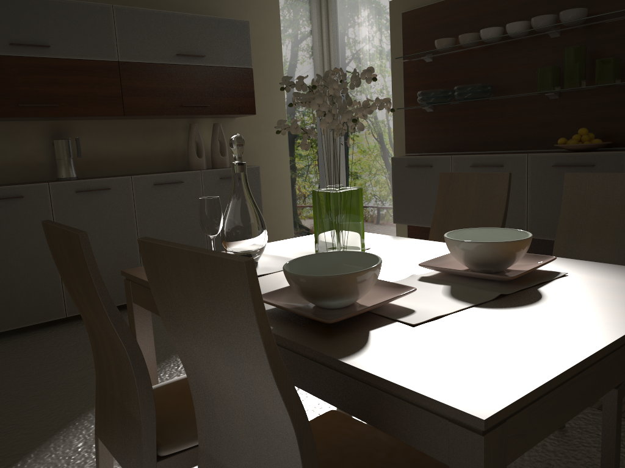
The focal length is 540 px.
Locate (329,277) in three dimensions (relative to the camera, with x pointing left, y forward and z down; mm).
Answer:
(-37, 1156, 93)

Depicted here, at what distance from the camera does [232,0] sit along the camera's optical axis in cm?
484

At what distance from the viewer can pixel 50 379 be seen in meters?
2.92

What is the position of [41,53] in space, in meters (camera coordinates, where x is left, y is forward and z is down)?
(1.81, 3.62, -1.21)

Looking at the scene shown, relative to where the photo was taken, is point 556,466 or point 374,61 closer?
point 556,466

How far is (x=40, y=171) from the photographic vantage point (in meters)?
4.00

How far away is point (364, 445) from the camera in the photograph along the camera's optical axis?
4.08 feet

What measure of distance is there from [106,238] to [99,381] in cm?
268

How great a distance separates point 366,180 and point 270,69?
4.75ft

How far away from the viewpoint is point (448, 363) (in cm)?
93

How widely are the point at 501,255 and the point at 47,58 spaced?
3429 millimetres

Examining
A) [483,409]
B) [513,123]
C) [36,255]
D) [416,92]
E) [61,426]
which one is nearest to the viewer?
[483,409]

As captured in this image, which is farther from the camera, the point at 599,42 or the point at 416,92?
the point at 416,92

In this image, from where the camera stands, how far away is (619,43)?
11.1 feet

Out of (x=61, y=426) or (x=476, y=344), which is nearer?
(x=476, y=344)

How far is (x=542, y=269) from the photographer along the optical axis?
1511mm

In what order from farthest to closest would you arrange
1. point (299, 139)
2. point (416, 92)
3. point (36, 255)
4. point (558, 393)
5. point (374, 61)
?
point (299, 139), point (374, 61), point (416, 92), point (36, 255), point (558, 393)

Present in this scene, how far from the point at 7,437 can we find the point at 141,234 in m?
2.04

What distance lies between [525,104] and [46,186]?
3427 mm

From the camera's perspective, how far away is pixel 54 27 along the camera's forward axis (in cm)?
366

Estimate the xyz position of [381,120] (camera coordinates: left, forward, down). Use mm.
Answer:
(-672, 5250, -1098)

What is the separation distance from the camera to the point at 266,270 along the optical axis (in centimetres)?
169

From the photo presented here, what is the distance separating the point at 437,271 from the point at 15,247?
10.3 feet
